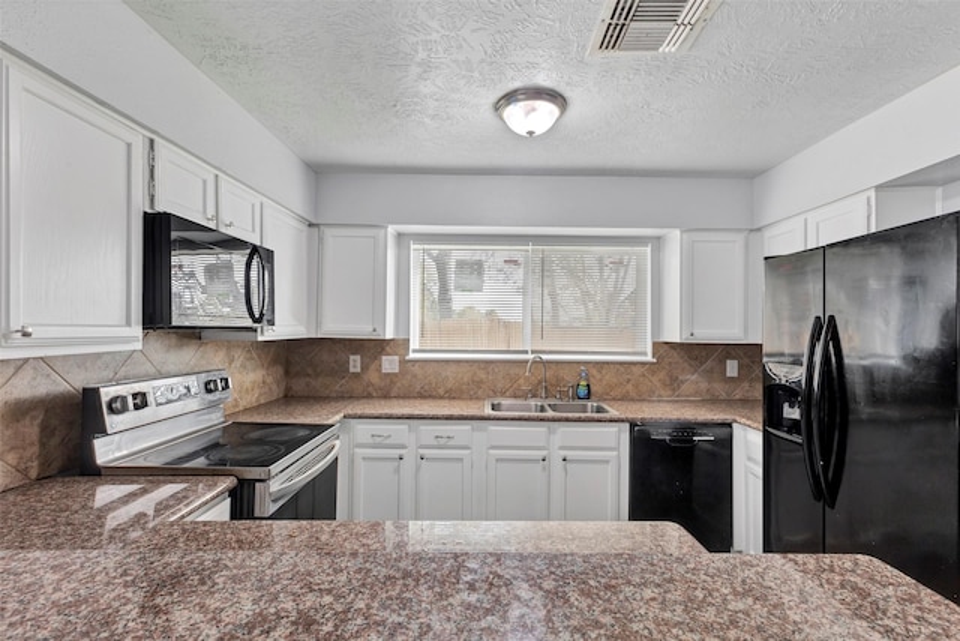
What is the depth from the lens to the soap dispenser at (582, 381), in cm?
339.1
